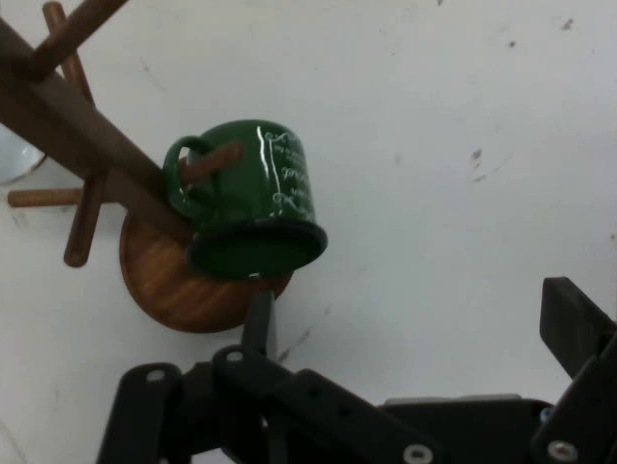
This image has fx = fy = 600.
From where the picture was taken, the green mug at (252, 207) is about 0.347 meters away.
The vector from the spot at pixel (277, 55) to the green mug at (252, 207) has a length of 0.218 meters.
Between the spot at pixel (301, 193) and the spot at pixel (113, 163), the more distant from the lens is the spot at pixel (301, 193).
The spot at pixel (277, 55) is at a depth of 0.516 meters.
From where the picture was taken, the spot at pixel (44, 431) is about 0.459 meters away.
In the real scene, the spot at pixel (301, 193) and the spot at pixel (113, 163) are separated by 0.120 meters, point to point.
Between the spot at pixel (341, 113) and the spot at pixel (44, 431), the distance is 0.338 meters.
